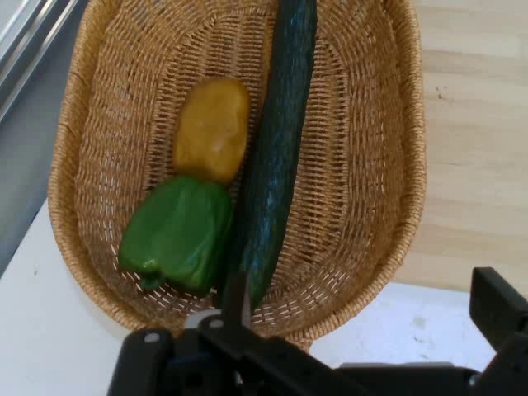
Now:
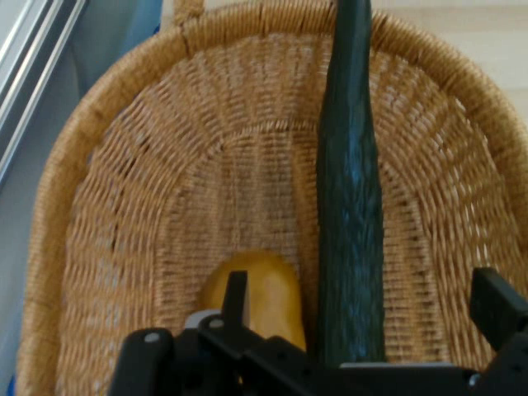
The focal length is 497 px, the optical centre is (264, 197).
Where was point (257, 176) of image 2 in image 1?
[237, 44]
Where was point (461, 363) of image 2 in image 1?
[354, 172]
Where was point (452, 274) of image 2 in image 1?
[360, 119]
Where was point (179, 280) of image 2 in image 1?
[172, 103]
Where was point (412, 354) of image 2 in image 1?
[324, 165]
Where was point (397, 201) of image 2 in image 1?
[334, 71]
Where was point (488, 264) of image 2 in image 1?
[383, 108]
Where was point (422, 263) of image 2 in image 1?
[342, 110]
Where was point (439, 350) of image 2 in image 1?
[342, 164]
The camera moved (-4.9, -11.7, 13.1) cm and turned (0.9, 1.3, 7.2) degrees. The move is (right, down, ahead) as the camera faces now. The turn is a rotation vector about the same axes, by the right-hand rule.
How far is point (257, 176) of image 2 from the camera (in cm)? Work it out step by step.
Same point in image 1: (237, 44)
Lens distortion: small
Without the rotation = (237, 44) rotated by (-0.9, -1.3, -7.2) degrees = (207, 57)
Shift in y = 57 − 176 = -119 px
Pixels from centre = 57 − 197 = -140 px
Depth = (focal length × move down − pixels from centre × move ahead) / shift = (497 × (-11.7) − (-140) × 13.1) / (-119) = (-5814.9 − (-1834)) / (-119) = -3980.9 / (-119) = 33.5 cm
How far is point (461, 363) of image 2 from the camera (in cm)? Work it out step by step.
Same point in image 1: (354, 172)
Lens distortion: small
Without the rotation = (354, 172) rotated by (-0.9, -1.3, -7.2) degrees = (339, 170)
Shift in y = 170 − 363 = -193 px
Pixels from centre = 170 − 197 = -27 px
Depth = (focal length × move down − pixels from centre × move ahead) / shift = (497 × (-11.7) − (-27) × 13.1) / (-193) = (-5814.9 − (-353.7)) / (-193) = -5461.2 / (-193) = 28.3 cm
